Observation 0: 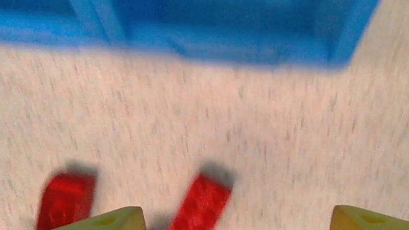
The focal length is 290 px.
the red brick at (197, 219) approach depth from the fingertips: 3.5 inches
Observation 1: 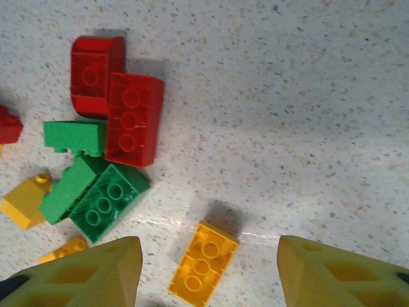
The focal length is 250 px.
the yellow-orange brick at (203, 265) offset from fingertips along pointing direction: 2.4 inches
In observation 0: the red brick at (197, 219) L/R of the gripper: left
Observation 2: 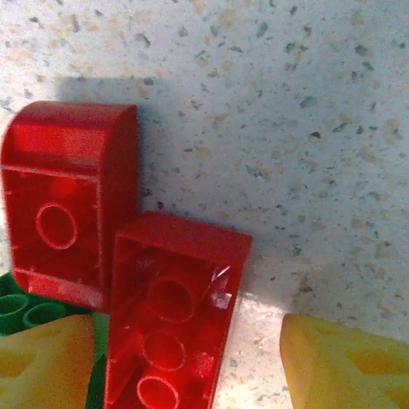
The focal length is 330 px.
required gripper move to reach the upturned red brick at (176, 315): left 0.1 inches, then up 0.4 inches, then back 0.1 inches
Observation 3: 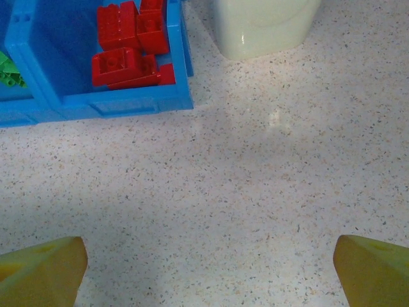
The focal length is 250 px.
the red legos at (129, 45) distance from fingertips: 12.2 inches
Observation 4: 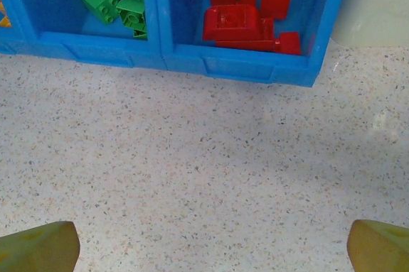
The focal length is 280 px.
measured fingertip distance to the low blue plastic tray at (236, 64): 8.2 inches
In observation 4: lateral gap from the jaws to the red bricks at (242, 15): right 1.3 inches
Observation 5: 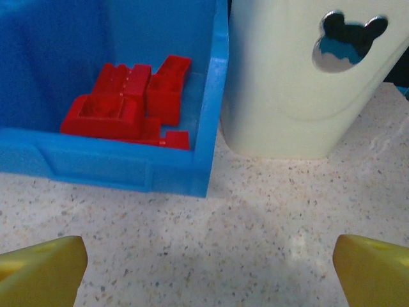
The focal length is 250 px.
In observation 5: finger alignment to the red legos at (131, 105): left 2.6 inches, then up 0.7 inches
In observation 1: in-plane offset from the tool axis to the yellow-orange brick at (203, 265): left 0.1 inches, then down 3.2 inches
